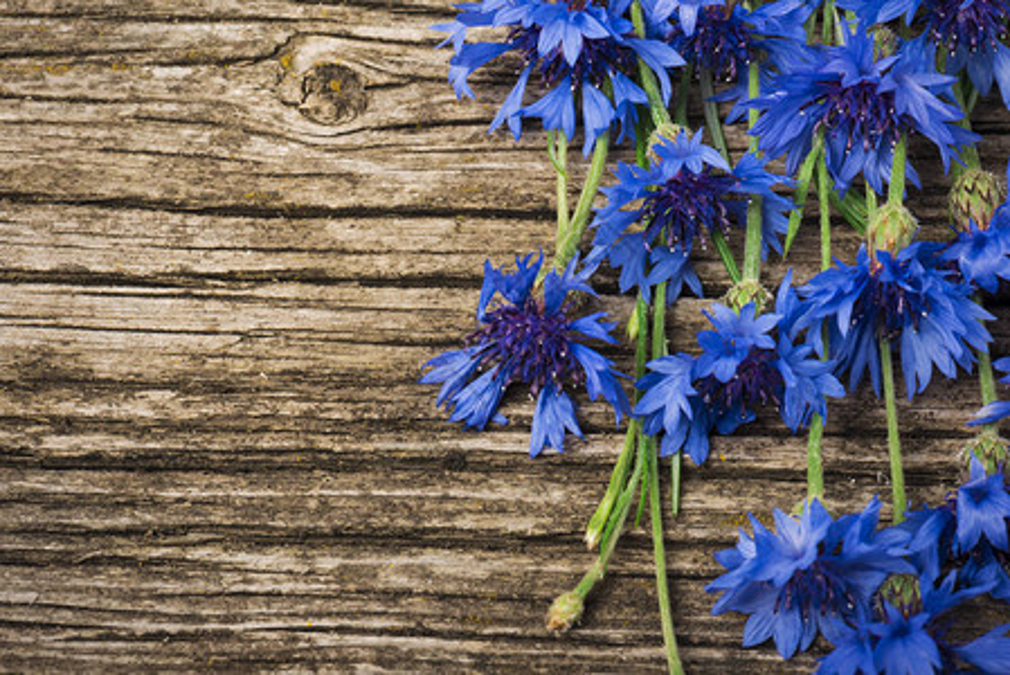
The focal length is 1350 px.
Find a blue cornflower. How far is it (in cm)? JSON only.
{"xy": [858, 111], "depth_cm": 27.6}
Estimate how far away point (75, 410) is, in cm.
31.0
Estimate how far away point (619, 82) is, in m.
0.28
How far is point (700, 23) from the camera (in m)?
0.28
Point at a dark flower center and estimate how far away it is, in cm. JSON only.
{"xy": [527, 345], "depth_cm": 27.8}
